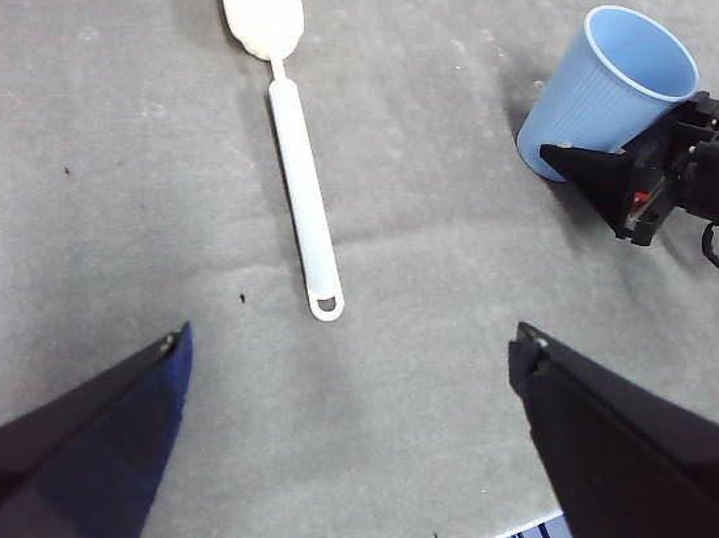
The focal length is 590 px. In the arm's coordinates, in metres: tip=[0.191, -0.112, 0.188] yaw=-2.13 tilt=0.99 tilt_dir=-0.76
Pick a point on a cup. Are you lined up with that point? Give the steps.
Cup: pixel (574, 109)
Going straight down, the gripper lands at: (241, 496)
Offset right in the picture ≈ 0.189 m
Offset up in the picture ≈ 0.237 m
Picture right, in the arm's axes = (cos(yaw), sin(yaw)) = (cos(-2.13), sin(-2.13)) = (-0.531, -0.848)
Picture up, in the arm's axes = (-sin(yaw), cos(yaw)) = (0.848, -0.531)
Move = offset right * picture right + offset up * picture up = 0.189 * (-0.531, -0.848) + 0.237 * (0.848, -0.531) = (0.101, -0.286) m
New position = tip + move = (0.191, -0.112) + (0.101, -0.286) = (0.292, -0.398) m
Distance to move = sqrt(0.101^2 + (-0.286)^2) = 0.303 m
Lined up (within 0.02 m)? 0.303 >= 0.02, so no
